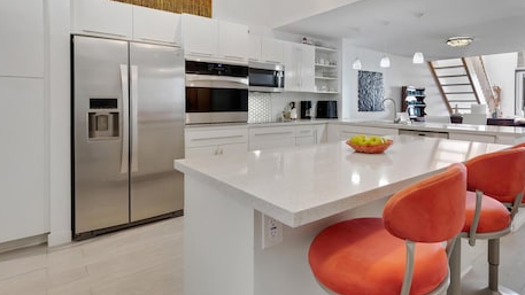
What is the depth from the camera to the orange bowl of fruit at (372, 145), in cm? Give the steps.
Edges: (346, 142), (391, 145)
Real size across the line of sight ≈ 27.9 cm
Size in the image = √((391 - 346)² + (145 - 142)²) = 45 px
Focal length ≈ 290 px
Depth = focal length × real size / size in the image = 290 × 27.9 / 45 = 179.8 cm
